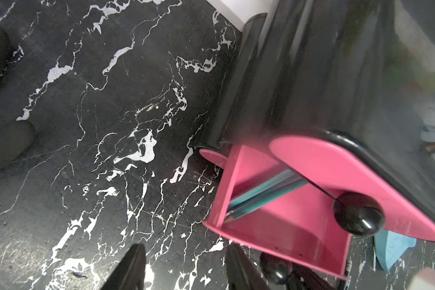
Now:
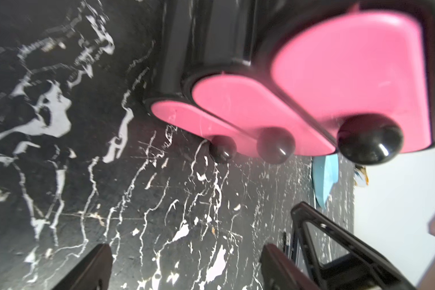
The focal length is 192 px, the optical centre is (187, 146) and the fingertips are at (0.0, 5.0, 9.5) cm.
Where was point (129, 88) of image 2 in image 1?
[193, 133]
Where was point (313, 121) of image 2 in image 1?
[318, 186]
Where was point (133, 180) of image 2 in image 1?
[187, 198]
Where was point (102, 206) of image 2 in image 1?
[165, 212]
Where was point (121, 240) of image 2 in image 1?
[173, 238]
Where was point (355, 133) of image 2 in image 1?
[345, 205]
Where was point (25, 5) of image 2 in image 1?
[142, 85]
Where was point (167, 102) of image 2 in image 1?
[210, 151]
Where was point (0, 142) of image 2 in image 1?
[119, 163]
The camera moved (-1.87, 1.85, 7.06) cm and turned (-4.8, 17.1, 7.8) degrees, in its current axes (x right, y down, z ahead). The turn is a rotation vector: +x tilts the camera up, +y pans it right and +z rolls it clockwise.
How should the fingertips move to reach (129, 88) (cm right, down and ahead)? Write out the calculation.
Match in image 1: (193, 133)
Lens distortion: small
With the camera's turn undone = (193, 133) rotated by (4.8, -17.1, -7.8) degrees = (131, 119)
Disparity in y = 119 - 88 = 31 px
Pixels from centre = 119 - 146 = -27 px
Depth = (focal length * move down - pixels from centre * move ahead) / disparity = (192 * 1.85 - (-27) * 7.06) / 31 = (355.2 - (-190.62)) / 31 = 545.82 / 31 = 17.6 cm
Right of the camera: about -5.3 cm
Down from the camera: about -5.0 cm
From the fingertips = (right, down, depth) - fingertips = (-5.3, -5.0, 17.6) - (0.0, 5.0, 9.5) = (-5.3, -10.0, 8.1) cm
Between the fingers? no
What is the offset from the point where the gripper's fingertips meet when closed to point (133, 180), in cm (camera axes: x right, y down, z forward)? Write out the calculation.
Match in image 1: (187, 198)
Lens distortion: small
With the camera's turn undone = (187, 198) rotated by (4.8, -17.1, -7.8) degrees = (135, 186)
Disparity in y = 186 - 180 = 6 px, too small to triangulate
Depth by eye: about 18.2 cm
Right of the camera: about -5.1 cm
Down from the camera: about 3.0 cm
From the fingertips = (right, down, depth) - fingertips = (-5.1, 3.0, 18.2) - (0.0, 5.0, 9.5) = (-5.1, -2.0, 8.7) cm
Between the fingers? no
